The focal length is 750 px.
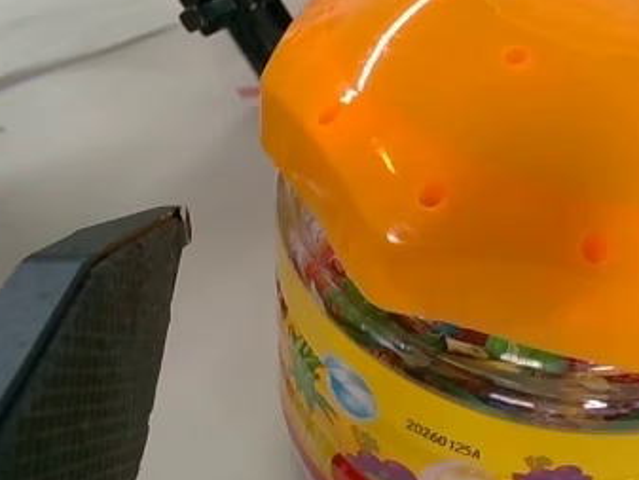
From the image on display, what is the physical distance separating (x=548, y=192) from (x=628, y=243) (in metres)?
0.015

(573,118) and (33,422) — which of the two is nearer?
(33,422)

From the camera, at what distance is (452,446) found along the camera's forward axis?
0.153 metres

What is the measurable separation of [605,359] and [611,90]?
0.047 metres

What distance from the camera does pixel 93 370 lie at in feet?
0.252

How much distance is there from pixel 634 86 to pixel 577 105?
1.2cm

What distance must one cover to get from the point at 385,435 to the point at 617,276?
0.222 ft

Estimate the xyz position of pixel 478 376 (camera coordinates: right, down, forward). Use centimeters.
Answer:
(2.9, 2.5, 13.8)

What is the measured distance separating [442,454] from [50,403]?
4.10 inches

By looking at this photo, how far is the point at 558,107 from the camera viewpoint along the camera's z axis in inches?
4.97

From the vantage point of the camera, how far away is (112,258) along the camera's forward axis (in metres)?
0.082

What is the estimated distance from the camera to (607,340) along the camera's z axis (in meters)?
0.118

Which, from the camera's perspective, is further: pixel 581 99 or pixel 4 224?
pixel 4 224

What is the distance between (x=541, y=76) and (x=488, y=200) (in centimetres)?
2.6

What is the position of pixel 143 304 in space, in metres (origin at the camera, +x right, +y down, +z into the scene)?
(-0.020, 0.007, 0.091)

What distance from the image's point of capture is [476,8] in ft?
0.469

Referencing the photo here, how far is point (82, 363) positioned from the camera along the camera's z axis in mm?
75

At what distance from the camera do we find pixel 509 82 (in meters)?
0.130

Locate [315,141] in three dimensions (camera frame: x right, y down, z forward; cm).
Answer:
(-0.1, -1.8, 14.0)

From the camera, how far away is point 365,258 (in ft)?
0.434

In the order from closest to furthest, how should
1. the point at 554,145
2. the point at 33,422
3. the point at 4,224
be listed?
the point at 33,422, the point at 554,145, the point at 4,224

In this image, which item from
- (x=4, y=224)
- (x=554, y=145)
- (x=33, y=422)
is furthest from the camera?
(x=4, y=224)

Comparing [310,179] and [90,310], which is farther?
[310,179]
